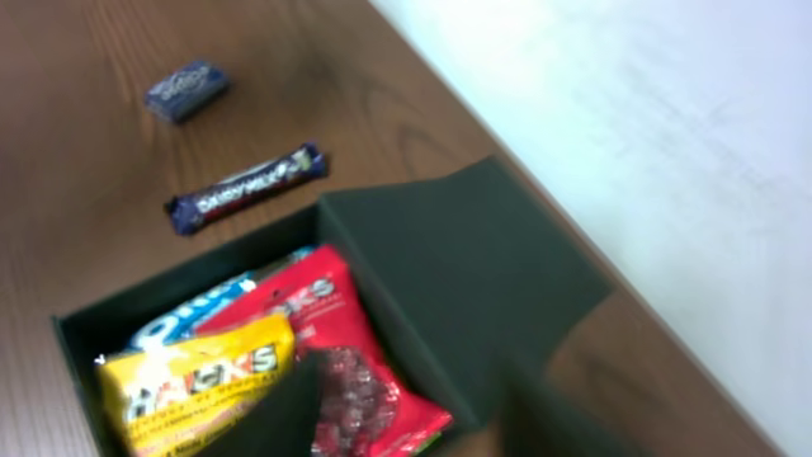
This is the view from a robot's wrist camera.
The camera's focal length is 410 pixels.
1. In a horizontally flipped copy of this image, which side of the red packet located at (378, 420) would the yellow packet located at (182, 387) be on, right or left?
right
2. Which way, leftward or rightward in the camera's view, must the red packet located at (378, 420) be slid to knock into the yellow packet located at (182, 387)?
leftward
